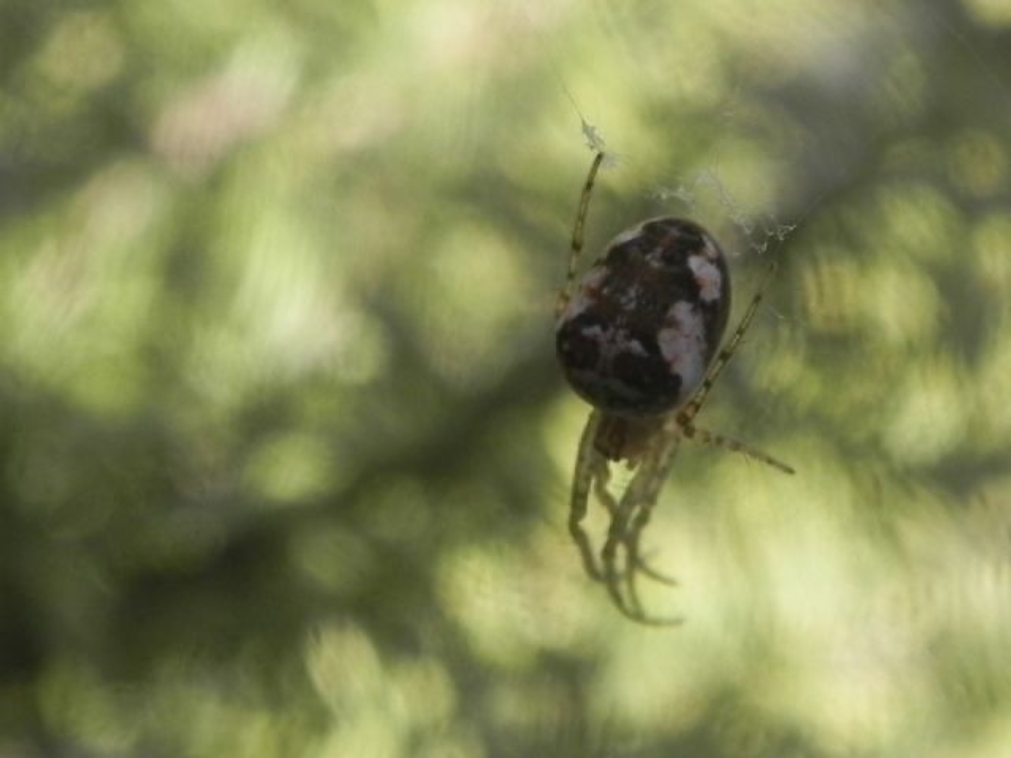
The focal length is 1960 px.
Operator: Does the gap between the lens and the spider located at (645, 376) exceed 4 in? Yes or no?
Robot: no
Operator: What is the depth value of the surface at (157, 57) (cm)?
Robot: Roughly 5.6 cm from the viewpoint.
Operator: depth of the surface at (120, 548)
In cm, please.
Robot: 5.5 cm.
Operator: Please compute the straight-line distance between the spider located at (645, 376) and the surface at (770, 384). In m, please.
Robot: 0.005 m
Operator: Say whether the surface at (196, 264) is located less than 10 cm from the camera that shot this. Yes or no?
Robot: yes
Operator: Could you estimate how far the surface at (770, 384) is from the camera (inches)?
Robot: About 2.2 in from the camera.
